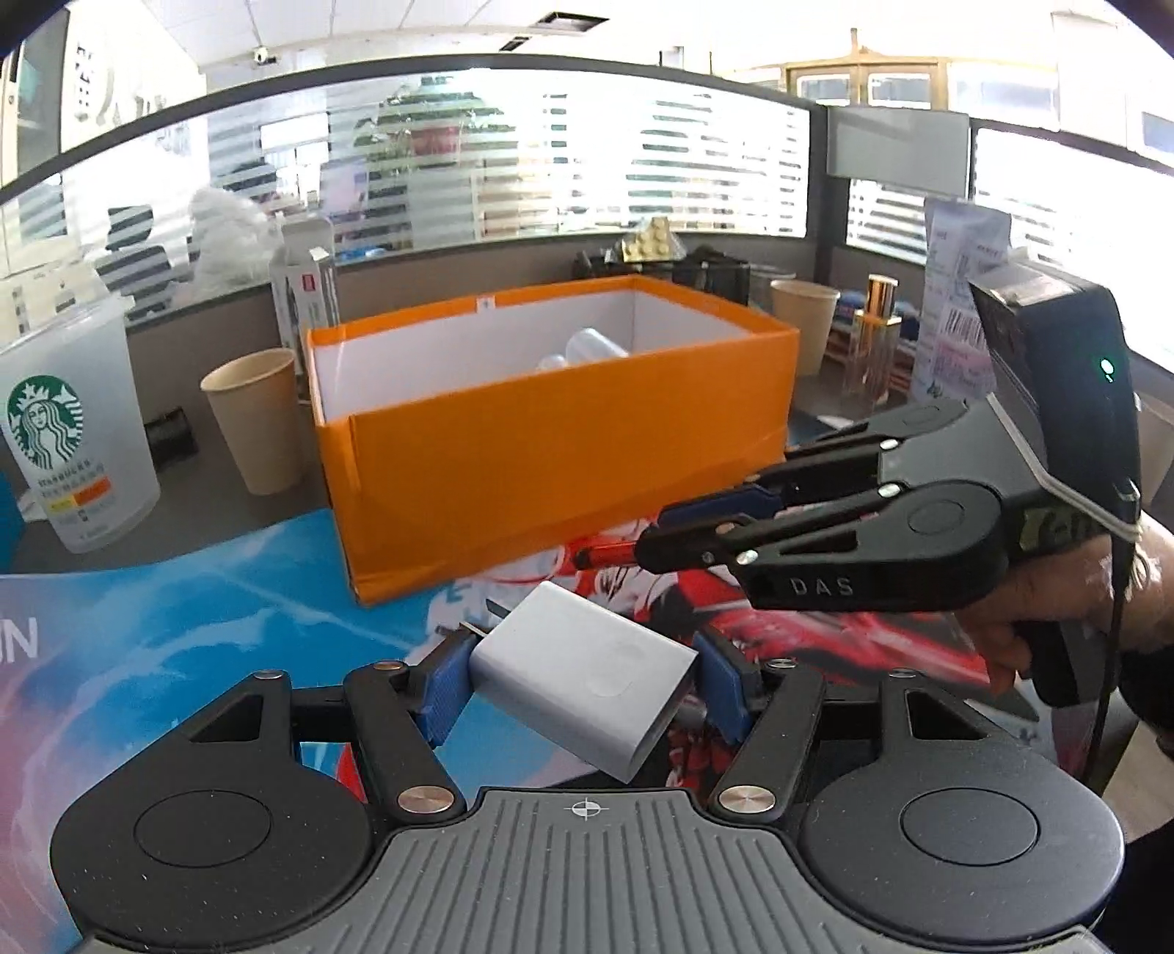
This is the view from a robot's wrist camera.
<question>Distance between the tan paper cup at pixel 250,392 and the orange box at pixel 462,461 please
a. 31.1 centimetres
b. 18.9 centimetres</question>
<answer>b. 18.9 centimetres</answer>
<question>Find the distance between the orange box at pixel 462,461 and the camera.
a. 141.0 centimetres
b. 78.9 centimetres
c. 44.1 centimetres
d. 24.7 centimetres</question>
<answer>d. 24.7 centimetres</answer>
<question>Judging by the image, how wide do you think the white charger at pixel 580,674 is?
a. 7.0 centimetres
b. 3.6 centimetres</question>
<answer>b. 3.6 centimetres</answer>
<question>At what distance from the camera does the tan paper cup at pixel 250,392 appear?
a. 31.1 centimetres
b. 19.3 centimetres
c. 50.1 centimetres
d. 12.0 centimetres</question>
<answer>a. 31.1 centimetres</answer>
